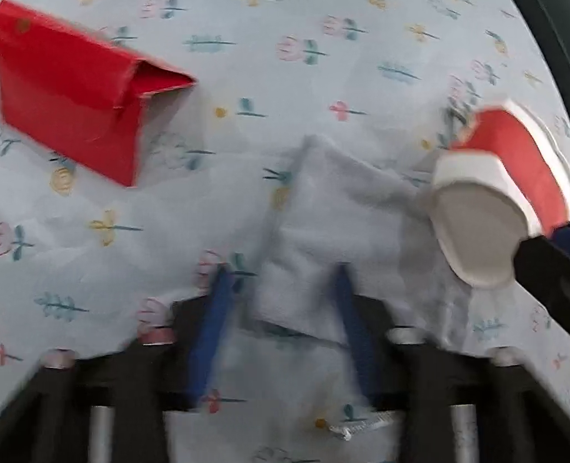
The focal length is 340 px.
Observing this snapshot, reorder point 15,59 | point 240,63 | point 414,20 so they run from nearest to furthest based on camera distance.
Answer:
1. point 15,59
2. point 240,63
3. point 414,20

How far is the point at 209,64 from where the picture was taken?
140mm

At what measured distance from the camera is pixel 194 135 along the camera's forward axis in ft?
0.442

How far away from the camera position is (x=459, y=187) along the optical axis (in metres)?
0.109

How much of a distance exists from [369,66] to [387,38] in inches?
1.05

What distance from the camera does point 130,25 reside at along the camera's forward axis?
137 millimetres

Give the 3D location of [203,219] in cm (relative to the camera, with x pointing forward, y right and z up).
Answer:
(13.0, -3.2, 0.4)

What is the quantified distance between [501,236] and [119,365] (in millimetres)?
126

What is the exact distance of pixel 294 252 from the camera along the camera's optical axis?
0.440ft

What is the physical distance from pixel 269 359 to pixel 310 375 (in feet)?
0.058

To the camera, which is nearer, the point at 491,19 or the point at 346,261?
the point at 346,261

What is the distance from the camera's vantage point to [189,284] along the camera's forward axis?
12.6cm

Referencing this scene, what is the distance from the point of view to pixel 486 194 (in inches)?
4.05

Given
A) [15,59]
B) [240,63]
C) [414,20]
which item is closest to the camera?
[15,59]

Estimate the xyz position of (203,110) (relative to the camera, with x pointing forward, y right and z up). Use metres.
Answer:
(0.137, -0.035, 0.051)

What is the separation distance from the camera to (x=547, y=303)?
0.080m

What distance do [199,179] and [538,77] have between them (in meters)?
0.241

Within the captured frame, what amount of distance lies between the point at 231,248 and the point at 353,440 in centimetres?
9.7

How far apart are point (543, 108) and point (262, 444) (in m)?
0.256

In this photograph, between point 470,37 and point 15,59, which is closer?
point 15,59

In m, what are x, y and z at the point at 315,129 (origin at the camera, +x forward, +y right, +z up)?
(0.144, 0.013, 0.044)

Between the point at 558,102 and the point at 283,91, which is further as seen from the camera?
the point at 558,102

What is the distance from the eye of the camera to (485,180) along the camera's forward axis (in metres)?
0.101
